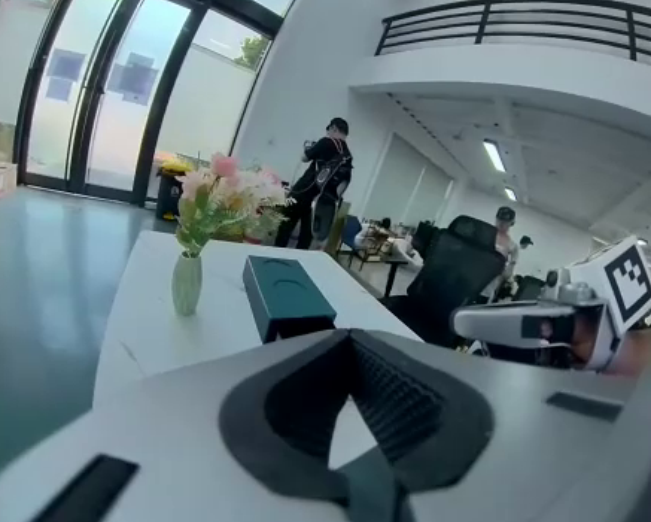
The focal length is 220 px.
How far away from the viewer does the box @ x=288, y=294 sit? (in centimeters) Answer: About 49.8cm.
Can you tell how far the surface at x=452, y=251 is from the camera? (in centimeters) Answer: About 135.4cm.
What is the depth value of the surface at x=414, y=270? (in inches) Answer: About 169.1in.
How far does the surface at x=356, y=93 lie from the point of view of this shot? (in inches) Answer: About 106.0in.
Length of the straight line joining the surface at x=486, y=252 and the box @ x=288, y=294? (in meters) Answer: About 1.275m.
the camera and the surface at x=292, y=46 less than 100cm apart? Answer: No.
